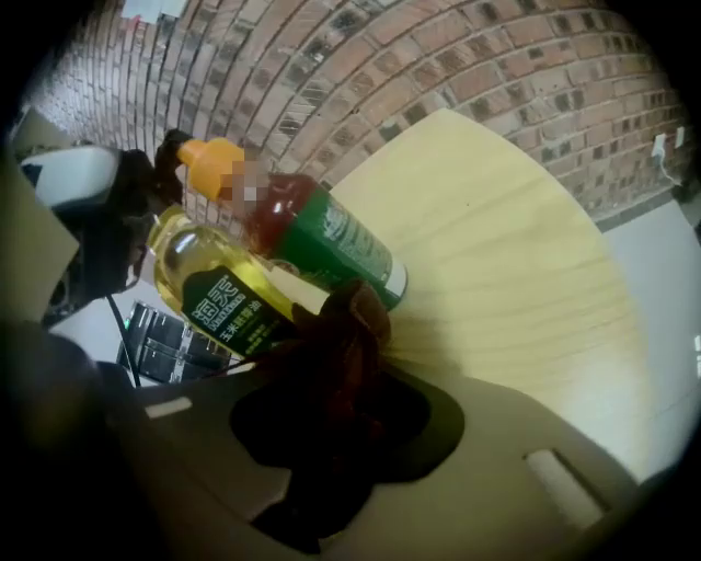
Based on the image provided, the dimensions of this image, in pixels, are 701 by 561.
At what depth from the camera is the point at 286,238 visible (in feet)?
0.262

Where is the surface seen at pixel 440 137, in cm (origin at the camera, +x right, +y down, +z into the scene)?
(13.5, -20.4, 18.8)

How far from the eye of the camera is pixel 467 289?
9.3 cm

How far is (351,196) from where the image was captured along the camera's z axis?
31.7 cm

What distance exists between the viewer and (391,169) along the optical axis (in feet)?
0.812

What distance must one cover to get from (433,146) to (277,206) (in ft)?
0.818

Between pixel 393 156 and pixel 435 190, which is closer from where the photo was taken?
pixel 435 190

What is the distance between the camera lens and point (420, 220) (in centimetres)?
15.1

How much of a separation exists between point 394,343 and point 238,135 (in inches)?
23.06

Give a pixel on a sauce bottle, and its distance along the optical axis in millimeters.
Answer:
(318,235), 84 millimeters

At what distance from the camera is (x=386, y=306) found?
126 millimetres

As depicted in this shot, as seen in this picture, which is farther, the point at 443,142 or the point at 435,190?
the point at 443,142

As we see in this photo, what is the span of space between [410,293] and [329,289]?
6.3 cm

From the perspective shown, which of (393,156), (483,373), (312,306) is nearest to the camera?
(483,373)

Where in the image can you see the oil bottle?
(208, 281)

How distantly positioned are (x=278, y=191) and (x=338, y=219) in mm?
36

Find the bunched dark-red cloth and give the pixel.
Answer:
(342, 344)

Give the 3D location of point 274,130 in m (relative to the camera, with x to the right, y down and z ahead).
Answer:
(-0.193, -0.361, 0.318)

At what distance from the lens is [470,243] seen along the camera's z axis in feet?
0.341

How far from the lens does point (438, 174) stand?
159 millimetres
